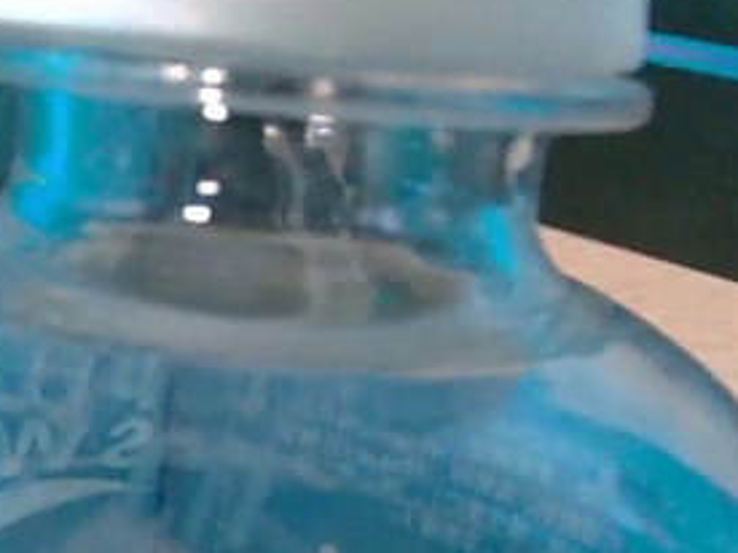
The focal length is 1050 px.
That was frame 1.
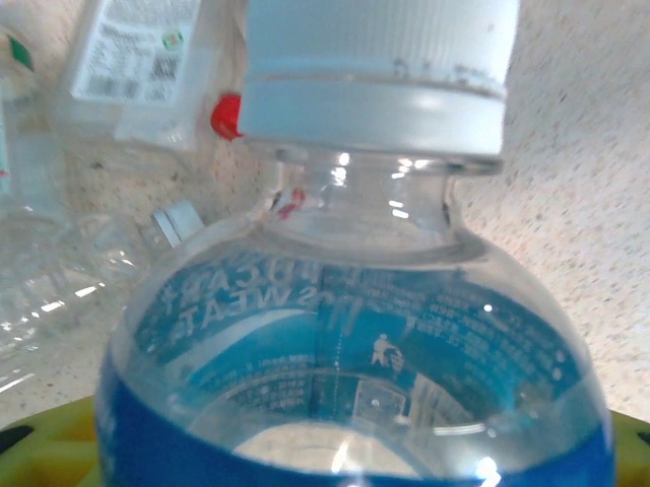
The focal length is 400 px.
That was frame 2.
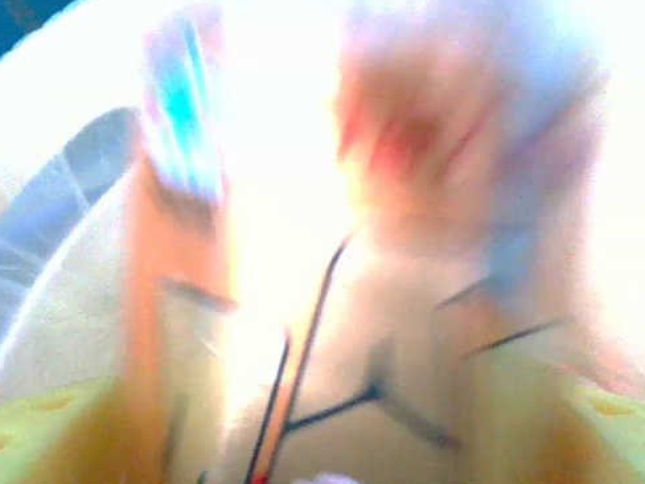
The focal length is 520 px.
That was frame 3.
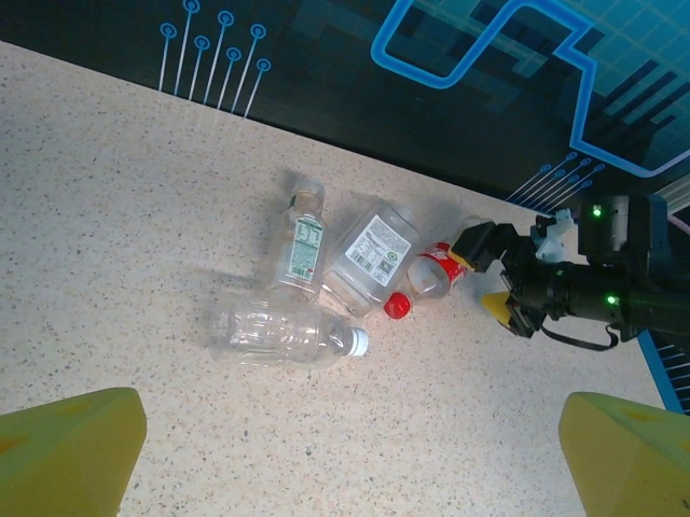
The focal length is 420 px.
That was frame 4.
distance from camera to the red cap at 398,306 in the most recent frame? 19.2 inches.
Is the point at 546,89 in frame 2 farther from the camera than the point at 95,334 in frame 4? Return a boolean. False
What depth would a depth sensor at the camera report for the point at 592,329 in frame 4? 27.8 inches.
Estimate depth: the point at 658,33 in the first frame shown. 23.0 inches.
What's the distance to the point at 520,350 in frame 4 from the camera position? 23.8 inches.
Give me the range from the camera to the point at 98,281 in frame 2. 9.7 inches.
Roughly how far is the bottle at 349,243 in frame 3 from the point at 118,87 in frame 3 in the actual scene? 2.7 inches.
